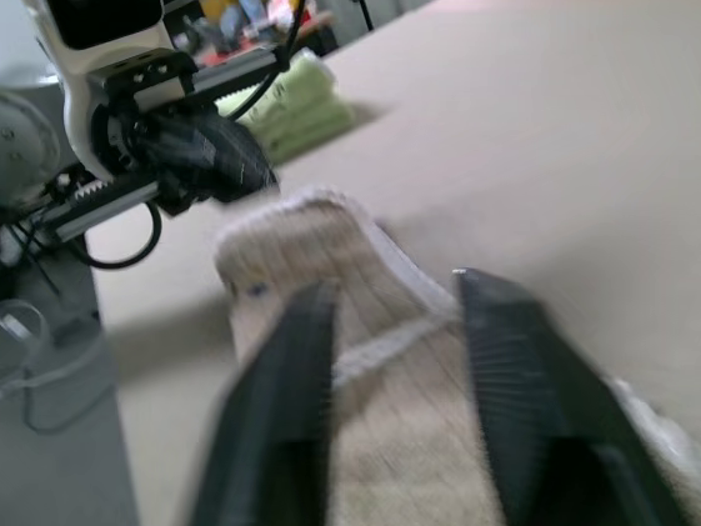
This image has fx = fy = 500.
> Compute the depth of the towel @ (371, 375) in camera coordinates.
224 millimeters
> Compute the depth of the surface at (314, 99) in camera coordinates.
488 millimeters
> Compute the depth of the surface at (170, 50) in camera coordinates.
200 millimeters
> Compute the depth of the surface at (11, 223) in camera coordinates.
302 millimeters
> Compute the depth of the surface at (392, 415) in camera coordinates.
204 millimeters
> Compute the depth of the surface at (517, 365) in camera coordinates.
71 millimeters
